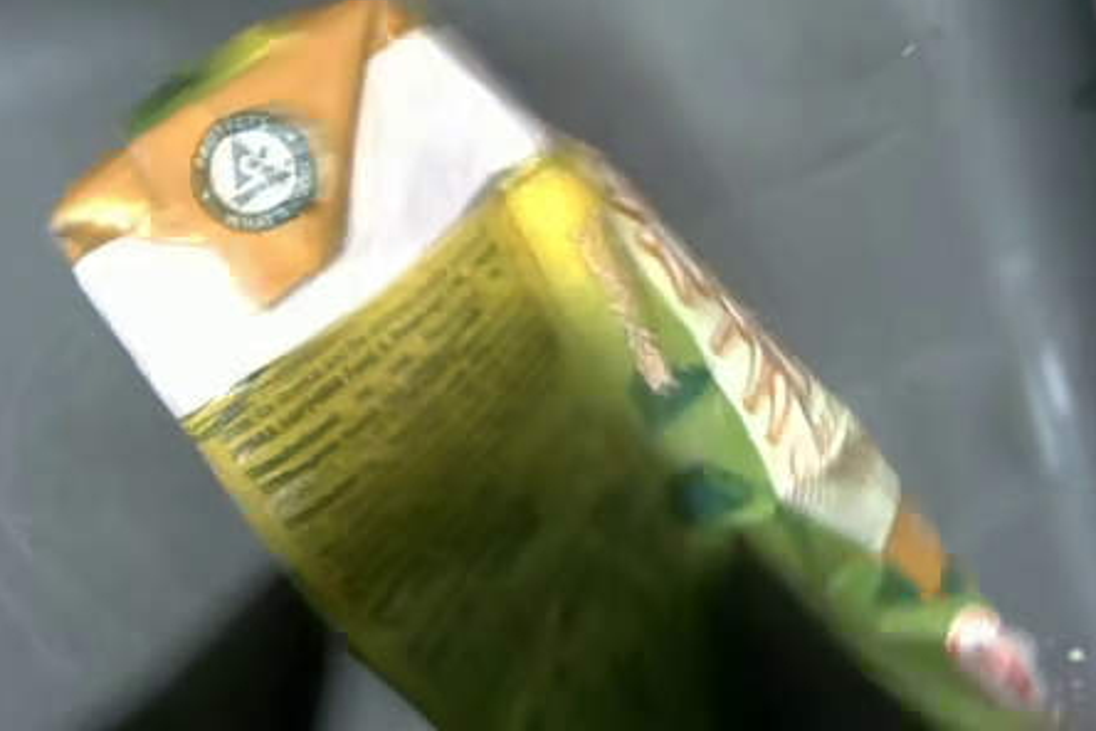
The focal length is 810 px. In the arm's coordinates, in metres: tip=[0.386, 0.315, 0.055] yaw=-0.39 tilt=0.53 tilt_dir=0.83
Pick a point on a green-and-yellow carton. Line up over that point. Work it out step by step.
Green-and-yellow carton: pixel (531, 413)
Where the gripper would land: (501, 571)
Offset right in the picture ≈ -0.002 m
Offset up in the picture ≈ 0.022 m
Picture right, in the arm's axes = (cos(yaw), sin(yaw)) = (cos(-0.39), sin(-0.39)) = (0.925, -0.380)
Picture up, in the arm's axes = (-sin(yaw), cos(yaw)) = (0.380, 0.925)
Move = offset right × picture right + offset up × picture up = -0.002 × (0.925, -0.380) + 0.022 × (0.380, 0.925) = (0.007, 0.021) m
New position = tip + move = (0.386, 0.315) + (0.007, 0.021) = (0.393, 0.336) m
Length of the move = √(0.007² + 0.021²) = 0.022 m
Already lined up (within 0.02 m)? 0.022 ≥ 0.02, so no
